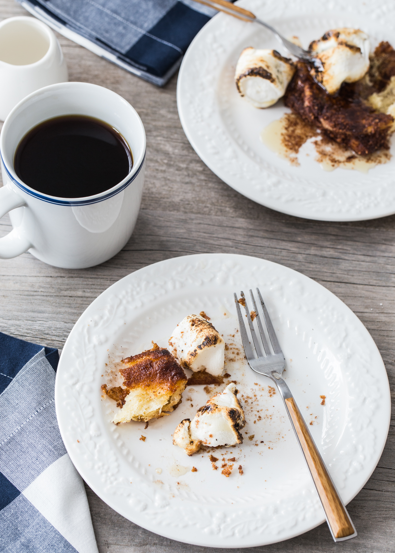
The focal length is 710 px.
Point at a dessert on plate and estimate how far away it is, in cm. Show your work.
Location: (148, 386)
Endpoints: (114, 422), (173, 358)
Span in the image = sqrt((173 - 114)^2 + (422 - 358)^2) = 87 px
Actual span: about 6.1 cm
Distance from the camera = focal length * actual span / span in the image = 710 * 6.1 / 87 = 49.8 cm
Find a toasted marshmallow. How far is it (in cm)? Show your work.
Location: (213, 423)
Endpoints: (179, 447), (239, 404)
Span in the image = sqrt((239 - 179)^2 + (447 - 404)^2) = 74 px
Actual span: about 5.0 cm
Distance from the camera = focal length * actual span / span in the image = 710 * 5.0 / 74 = 48.0 cm
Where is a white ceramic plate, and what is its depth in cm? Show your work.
Location: (265, 464)
Endpoints: (55, 395), (387, 411)
Span in the image = sqrt((387 - 55)^2 + (411 - 395)^2) = 332 px
Actual span: about 23.4 cm
Distance from the camera = focal length * actual span / span in the image = 710 * 23.4 / 332 = 50.0 cm
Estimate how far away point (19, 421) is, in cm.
50.2
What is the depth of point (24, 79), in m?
0.574
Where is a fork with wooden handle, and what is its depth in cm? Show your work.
Location: (299, 423)
Endpoints: (241, 292), (347, 538)
Span in the image = sqrt((347 - 241)^2 + (538 - 292)^2) = 268 px
Actual span: about 17.7 cm
Distance from the camera = focal length * actual span / span in the image = 710 * 17.7 / 268 = 46.9 cm
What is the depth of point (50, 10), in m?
0.682
